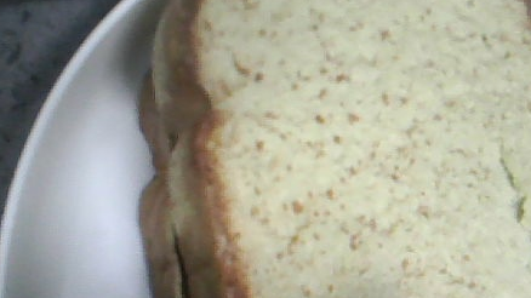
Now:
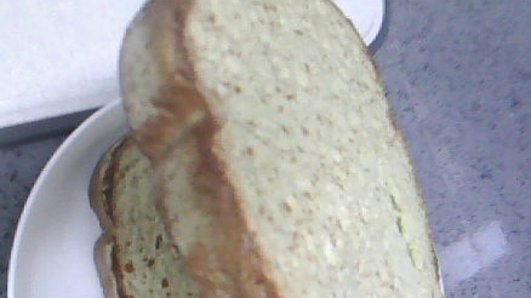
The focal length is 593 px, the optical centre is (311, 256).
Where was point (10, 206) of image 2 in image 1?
[4, 107]
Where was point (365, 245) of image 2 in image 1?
moved
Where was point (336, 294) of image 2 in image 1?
moved
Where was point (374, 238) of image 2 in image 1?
moved
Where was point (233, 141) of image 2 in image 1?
moved
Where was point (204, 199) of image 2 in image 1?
moved
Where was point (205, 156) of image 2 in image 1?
moved
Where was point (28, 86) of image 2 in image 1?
out of view
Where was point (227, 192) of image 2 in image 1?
moved
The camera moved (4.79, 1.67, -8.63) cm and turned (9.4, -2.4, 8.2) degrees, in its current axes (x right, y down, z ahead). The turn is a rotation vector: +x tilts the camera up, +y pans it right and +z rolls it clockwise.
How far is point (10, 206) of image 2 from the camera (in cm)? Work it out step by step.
Same point in image 1: (4, 107)
Lens distortion: small
Without the rotation = (4, 107) rotated by (-9.4, 2.4, -8.2) degrees = (30, 250)
Disparity in y = 250 - 206 = 44 px
Pixels from centre = 250 - 256 = -6 px
Depth = (focal length × move down - pixels from centre × move ahead) / disparity = (593 × 1.67 - (-6) × (-8.63)) / 44 = (990.31 - 51.78) / 44 = 938.53 / 44 = 21.3 cm
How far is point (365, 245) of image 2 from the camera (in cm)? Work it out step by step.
Same point in image 1: it moved, so can't triangulate
Depth ≈ 14.3 cm
